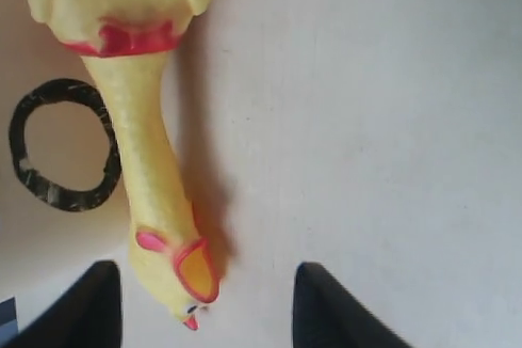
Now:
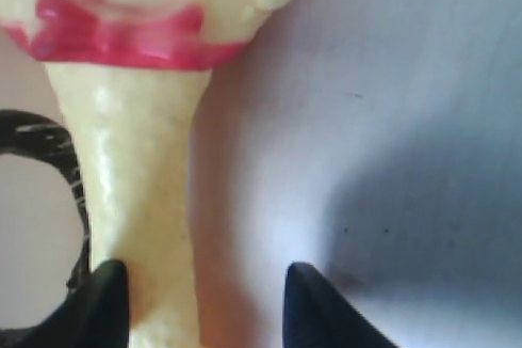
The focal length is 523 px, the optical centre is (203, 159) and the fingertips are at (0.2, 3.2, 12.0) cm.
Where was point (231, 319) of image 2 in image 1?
[196, 188]
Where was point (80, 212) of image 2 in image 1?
[106, 131]
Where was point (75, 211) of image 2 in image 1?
[103, 130]
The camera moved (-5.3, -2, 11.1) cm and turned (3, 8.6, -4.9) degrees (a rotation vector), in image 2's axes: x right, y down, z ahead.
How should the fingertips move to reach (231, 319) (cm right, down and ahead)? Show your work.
In image 1: (196, 188)
Lens distortion: small
Without the rotation = (196, 188) rotated by (-3, -8.6, 4.9) degrees = (113, 212)
Disparity in x = 113 - 231 = -118 px
Pixels from centre = 113 - 203 = -90 px
Depth = (focal length * move right - pixels from centre * move ahead) / disparity = (523 * (-5.3) - (-90) * 11.1) / (-118) = (-2771.9 - (-999)) / (-118) = -1772.9 / (-118) = 15.0 cm
Right of the camera = (x - centre x) * depth / focal length = (231 - 203) * 15.0 / 523 = 0.8 cm
Down from the camera = (y - centre y) * depth / focal length = (319 - 159) * 15.0 / 523 = 4.6 cm
Offset = (right, down, depth) - fingertips = (0.8, 4.6, 15.0) - (0.2, 3.2, 12.0) = (0.6, 1.4, 3.0) cm
Between the fingers? no
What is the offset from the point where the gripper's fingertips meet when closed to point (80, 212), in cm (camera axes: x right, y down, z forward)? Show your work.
In image 1: (106, 131)
Lens distortion: small
Without the rotation = (106, 131) rotated by (-3, -8.6, 4.9) degrees = (24, 146)
Disparity in y = 146 - 212 = -66 px
Pixels from centre = 146 - 159 = -13 px
Depth = (focal length * move down - pixels from centre * move ahead) / disparity = (523 * (-2) - (-13) * 11.1) / (-66) = (-1046 - (-144.3)) / (-66) = -901.7 / (-66) = 13.7 cm
Right of the camera = (x - centre x) * depth / focal length = (80 - 203) * 13.7 / 523 = -3.2 cm
Down from the camera = (y - centre y) * depth / focal length = (212 - 159) * 13.7 / 523 = 1.4 cm
Offset = (right, down, depth) - fingertips = (-3.2, 1.4, 13.7) - (0.2, 3.2, 12.0) = (-3.4, -1.8, 1.7) cm
Between the fingers? no
